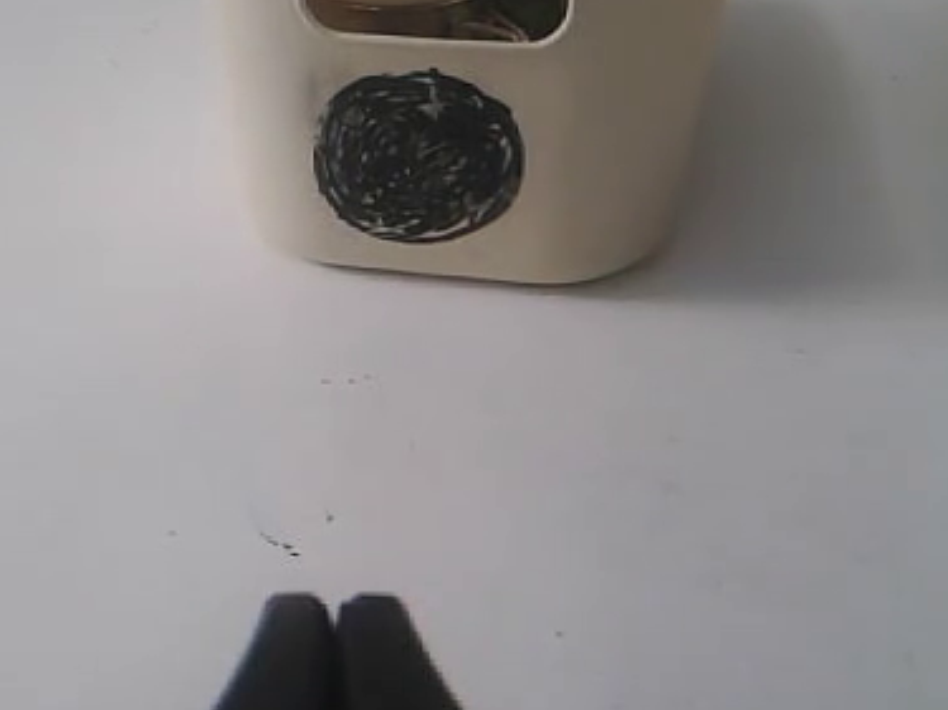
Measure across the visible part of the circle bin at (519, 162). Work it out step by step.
Real span ≈ 15.1 cm
Edges: (216, 42), (714, 42)
Apparent span = 714 - 216 = 498 px
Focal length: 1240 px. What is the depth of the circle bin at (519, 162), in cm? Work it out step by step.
Distance from the camera = focal length × real span / apparent span = 1240 × 15.1 / 498 = 37.6 cm
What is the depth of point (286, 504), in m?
0.347
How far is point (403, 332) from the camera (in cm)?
40.7
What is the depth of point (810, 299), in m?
0.412
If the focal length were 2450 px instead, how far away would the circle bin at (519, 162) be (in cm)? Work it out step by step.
Distance from the camera = focal length × real span / apparent span = 2450 × 15.1 / 498 = 74.3 cm
